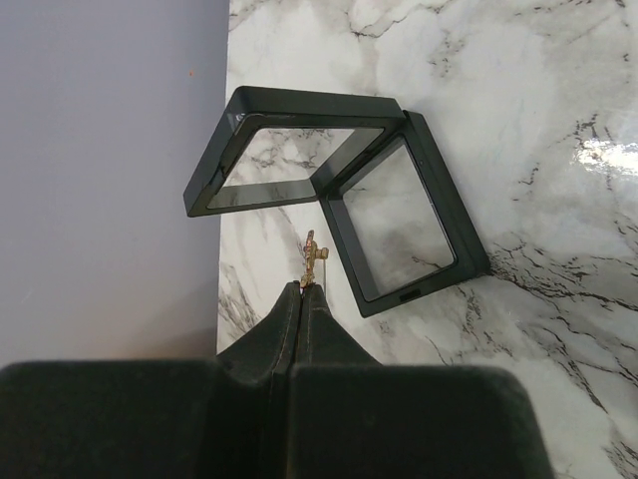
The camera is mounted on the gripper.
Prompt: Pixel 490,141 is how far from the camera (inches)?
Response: ~5.4 in

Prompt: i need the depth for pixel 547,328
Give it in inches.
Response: ~5.1 in

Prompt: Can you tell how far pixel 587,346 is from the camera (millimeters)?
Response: ~122 mm

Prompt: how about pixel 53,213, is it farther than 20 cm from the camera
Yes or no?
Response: Yes

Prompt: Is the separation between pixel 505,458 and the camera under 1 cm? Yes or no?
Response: No

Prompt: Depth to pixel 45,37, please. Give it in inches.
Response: ~9.8 in

